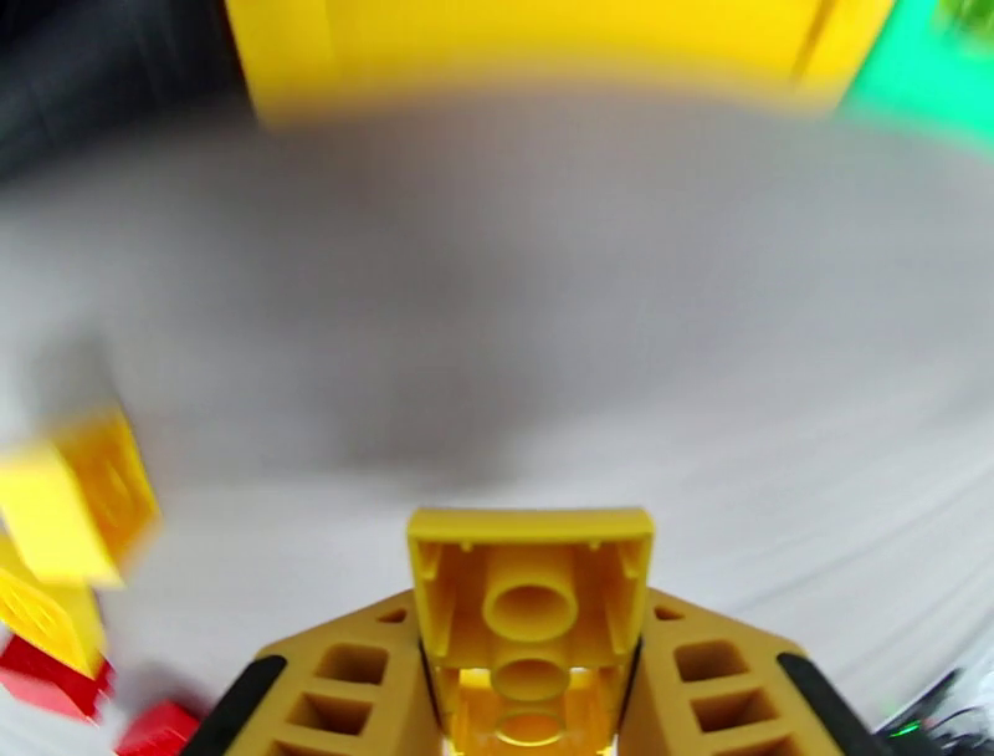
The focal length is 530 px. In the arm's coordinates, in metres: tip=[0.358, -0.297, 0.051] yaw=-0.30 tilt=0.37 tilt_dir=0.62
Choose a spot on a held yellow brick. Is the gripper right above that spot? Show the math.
Held yellow brick: pixel (531, 583)
Spot straight below the gripper: (525, 626)
Gap right in the picture ≈ -0.006 m
Gap up in the picture ≈ 0.025 m
Picture right, in the arm's axes = (cos(yaw), sin(yaw)) = (cos(-0.30), sin(-0.30)) = (0.955, -0.296)
Picture up, in the arm's axes = (-sin(yaw), cos(yaw)) = (0.296, 0.955)
Move = gap right * picture right + gap up * picture up = -0.006 * (0.955, -0.296) + 0.025 * (0.296, 0.955) = (0.002, 0.026) m
Target = tip + move = (0.358, -0.297) + (0.002, 0.026) = (0.360, -0.271) m
Distance to move = sqrt(0.002^2 + 0.026^2) = 0.026 m
Lined up (within 0.02 m)? 0.026 >= 0.02, so no
